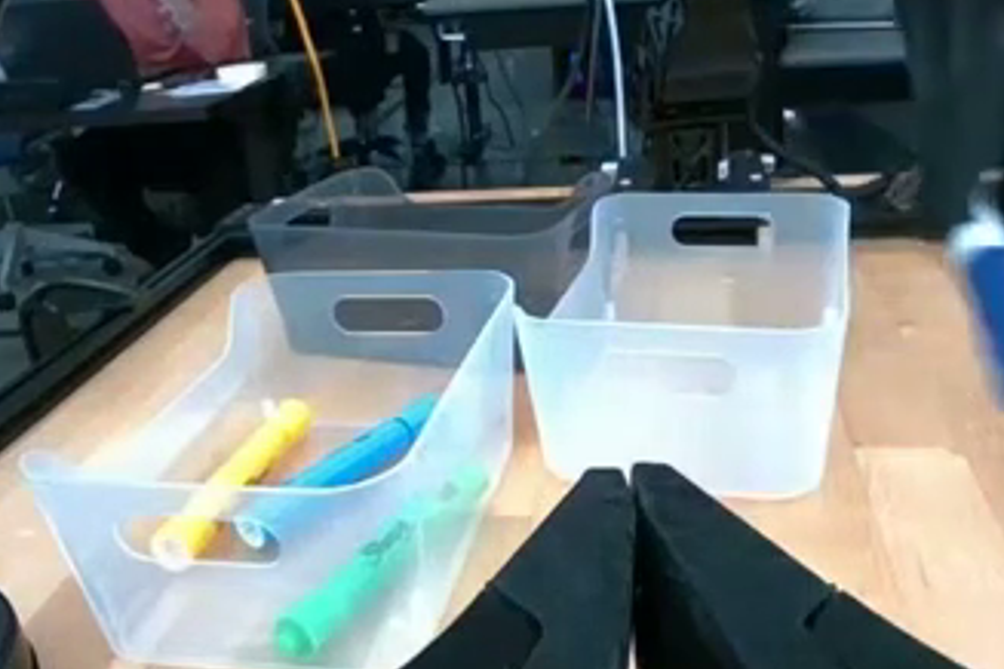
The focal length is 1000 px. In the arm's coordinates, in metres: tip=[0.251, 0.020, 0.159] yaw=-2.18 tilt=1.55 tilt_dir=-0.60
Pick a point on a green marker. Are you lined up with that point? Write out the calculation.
Green marker: at (363, 578)
Where the gripper would land if lowered vertically: below the picture
Gap right in the picture ≈ -0.074 m
Gap up in the picture ≈ 0.179 m
Picture right, in the arm's axes = (cos(yaw), sin(yaw)) = (cos(-2.18), sin(-2.18)) = (-0.572, -0.820)
Picture up, in the arm's axes = (-sin(yaw), cos(yaw)) = (0.820, -0.572)
Move = gap right · picture right + gap up · picture up = -0.074 · (-0.572, -0.820) + 0.179 · (0.820, -0.572) = (0.189, -0.042) m
Target = tip + move = (0.251, 0.020) + (0.189, -0.042) = (0.440, -0.022) m
Distance to move = √(0.189² + (-0.042)²) = 0.194 m
Lined up (within 0.02 m)? 0.194 ≥ 0.02, so no
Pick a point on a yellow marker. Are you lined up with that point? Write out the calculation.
Yellow marker: at (179, 541)
Where the gripper would land if lowered vertically: below the picture
Gap right in the picture ≈ -0.132 m
Gap up in the picture ≈ 0.180 m
Picture right, in the arm's axes = (cos(yaw), sin(yaw)) = (cos(-2.18), sin(-2.18)) = (-0.572, -0.820)
Picture up, in the arm's axes = (-sin(yaw), cos(yaw)) = (0.820, -0.572)
Move = gap right · picture right + gap up · picture up = -0.132 · (-0.572, -0.820) + 0.180 · (0.820, -0.572) = (0.223, 0.005) m
Target = tip + move = (0.251, 0.020) + (0.223, 0.005) = (0.474, 0.025) m
Distance to move = √(0.223² + 0.005²) = 0.223 m
Lined up (within 0.02 m)? 0.223 ≥ 0.02, so no
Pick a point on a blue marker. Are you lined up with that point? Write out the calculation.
Blue marker: at (296, 504)
Where the gripper would land if lowered vertically: below the picture
Gap right in the picture ≈ -0.090 m
Gap up in the picture ≈ 0.173 m
Picture right, in the arm's axes = (cos(yaw), sin(yaw)) = (cos(-2.18), sin(-2.18)) = (-0.572, -0.820)
Picture up, in the arm's axes = (-sin(yaw), cos(yaw)) = (0.820, -0.572)
Move = gap right · picture right + gap up · picture up = -0.090 · (-0.572, -0.820) + 0.173 · (0.820, -0.572) = (0.193, -0.025) m
Target = tip + move = (0.251, 0.020) + (0.193, -0.025) = (0.444, -0.005) m
Distance to move = √(0.193² + (-0.025)²) = 0.195 m
Lined up (within 0.02 m)? 0.195 ≥ 0.02, so no
